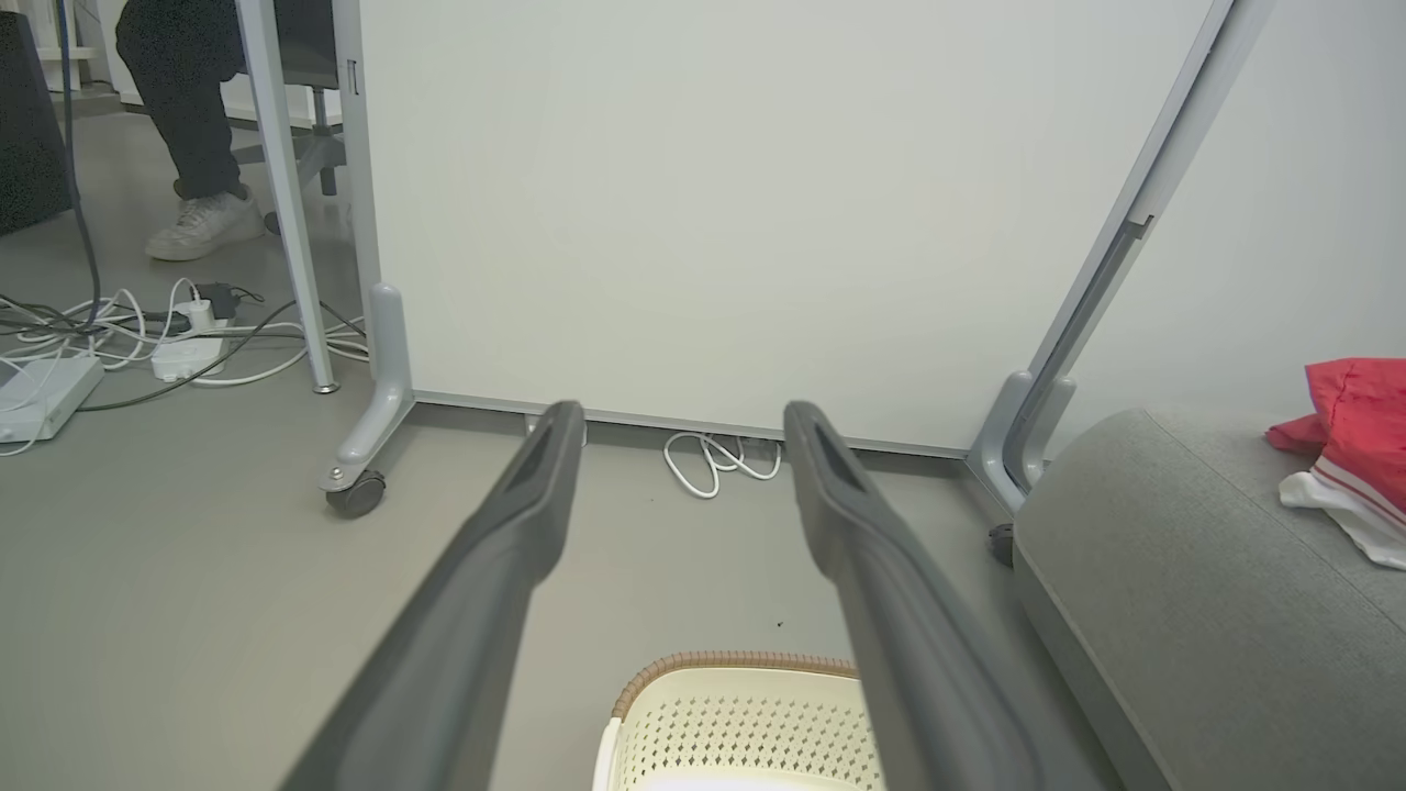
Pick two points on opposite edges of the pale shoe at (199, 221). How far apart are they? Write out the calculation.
Real size ~ 13.8 cm
Edge pixels: (191, 199), (211, 253)
Size in the image = sqrt((211 - 191)**2 + (253 - 199)**2) = 58 px
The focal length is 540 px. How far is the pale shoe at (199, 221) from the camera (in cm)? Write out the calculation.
Distance from the camera = focal length * real size / size in the image = 540 * 13.8 / 58 = 128.5 cm
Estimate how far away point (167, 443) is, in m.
0.732
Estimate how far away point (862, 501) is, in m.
0.077
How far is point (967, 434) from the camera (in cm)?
90.6
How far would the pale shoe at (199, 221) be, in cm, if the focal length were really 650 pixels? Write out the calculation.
Distance from the camera = focal length * real size / size in the image = 650 * 13.8 / 58 = 154.7 cm
